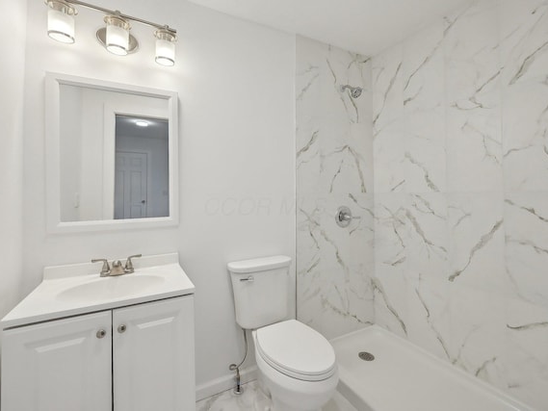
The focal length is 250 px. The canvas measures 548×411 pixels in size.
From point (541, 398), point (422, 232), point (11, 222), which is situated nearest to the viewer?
point (11, 222)

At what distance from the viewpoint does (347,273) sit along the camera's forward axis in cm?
204

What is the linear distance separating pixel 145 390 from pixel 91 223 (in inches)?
32.2

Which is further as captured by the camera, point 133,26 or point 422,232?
point 422,232

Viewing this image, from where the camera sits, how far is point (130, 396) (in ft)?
3.19

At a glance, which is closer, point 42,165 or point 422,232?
point 42,165

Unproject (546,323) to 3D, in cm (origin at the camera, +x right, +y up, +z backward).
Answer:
(133, -58, -129)

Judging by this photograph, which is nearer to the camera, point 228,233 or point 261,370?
point 261,370

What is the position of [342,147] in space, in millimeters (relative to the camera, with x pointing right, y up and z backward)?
(536, 457, -2028)

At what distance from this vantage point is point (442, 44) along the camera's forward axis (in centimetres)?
171

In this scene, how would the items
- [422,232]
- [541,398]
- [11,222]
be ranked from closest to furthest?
[11,222]
[541,398]
[422,232]

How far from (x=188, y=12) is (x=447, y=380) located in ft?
9.01

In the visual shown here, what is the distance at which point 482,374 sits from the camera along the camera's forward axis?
5.02 feet

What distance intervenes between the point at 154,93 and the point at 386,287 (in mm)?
2151

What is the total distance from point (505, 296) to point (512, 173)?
0.67 metres

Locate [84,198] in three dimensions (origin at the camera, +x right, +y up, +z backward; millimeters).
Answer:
(-980, 34, -1270)

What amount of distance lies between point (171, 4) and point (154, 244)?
1.40 metres

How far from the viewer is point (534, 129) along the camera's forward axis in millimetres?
1334

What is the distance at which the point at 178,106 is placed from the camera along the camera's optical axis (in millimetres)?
1467

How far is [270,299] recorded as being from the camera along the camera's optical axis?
159cm

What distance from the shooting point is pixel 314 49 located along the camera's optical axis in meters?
1.91

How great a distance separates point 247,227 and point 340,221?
779 millimetres

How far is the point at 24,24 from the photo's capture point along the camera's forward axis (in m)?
1.14
